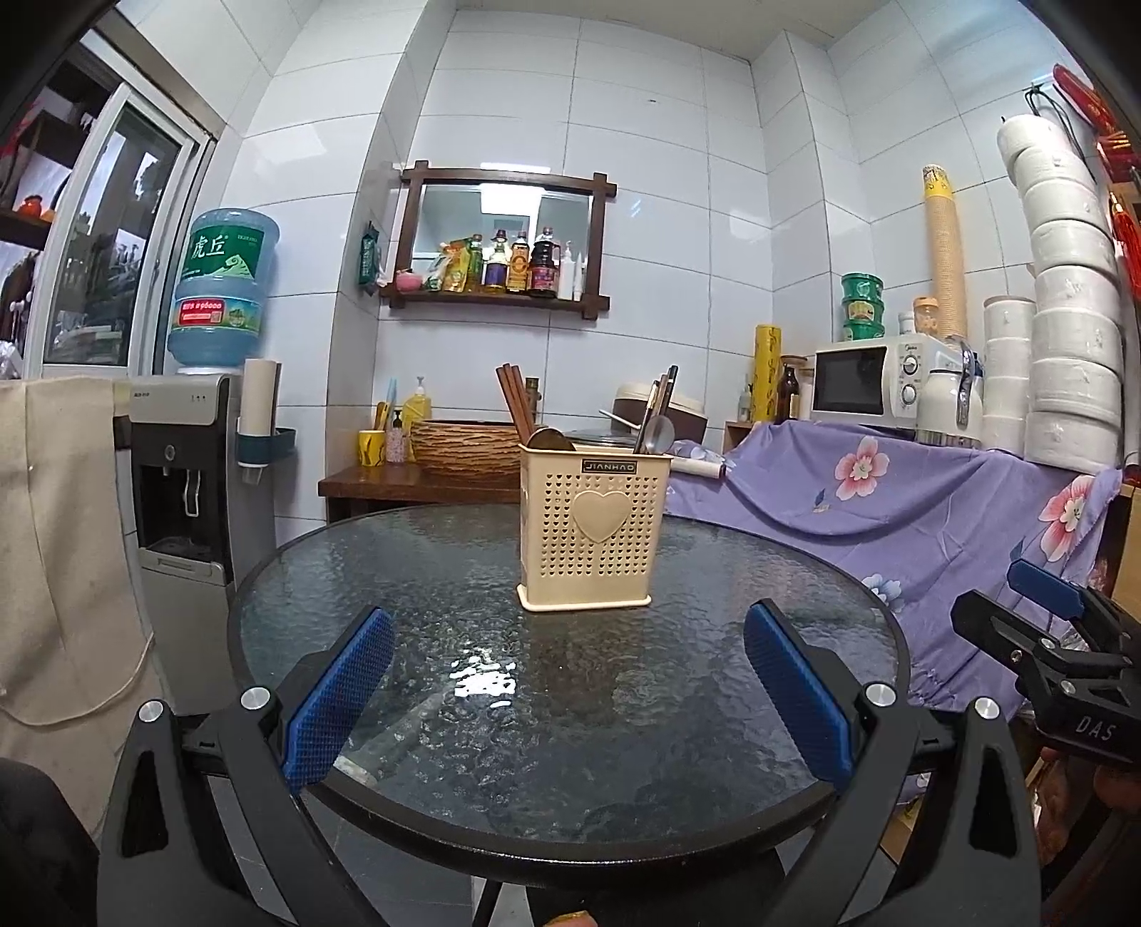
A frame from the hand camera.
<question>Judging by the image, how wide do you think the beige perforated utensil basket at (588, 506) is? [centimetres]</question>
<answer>13.6 centimetres</answer>
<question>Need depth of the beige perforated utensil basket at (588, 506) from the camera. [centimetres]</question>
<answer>40.0 centimetres</answer>
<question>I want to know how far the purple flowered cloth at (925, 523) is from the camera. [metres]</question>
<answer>0.650 metres</answer>
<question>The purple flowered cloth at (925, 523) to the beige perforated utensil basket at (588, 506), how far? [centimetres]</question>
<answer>73.0 centimetres</answer>
